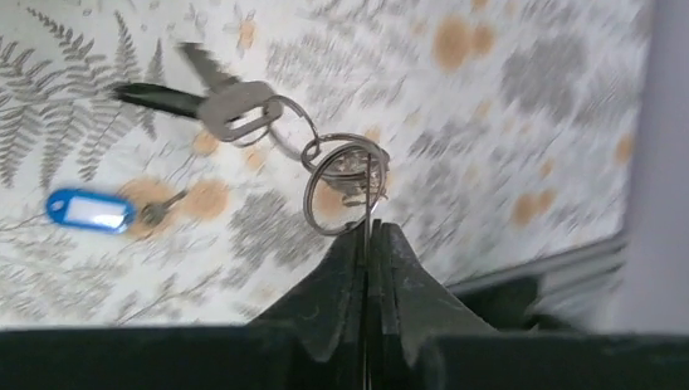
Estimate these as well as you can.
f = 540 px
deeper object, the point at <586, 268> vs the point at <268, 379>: the point at <586, 268>
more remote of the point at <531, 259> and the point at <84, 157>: the point at <531, 259>
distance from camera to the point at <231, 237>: 0.392 metres
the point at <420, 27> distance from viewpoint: 0.444 metres
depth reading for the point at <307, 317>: 0.080 metres
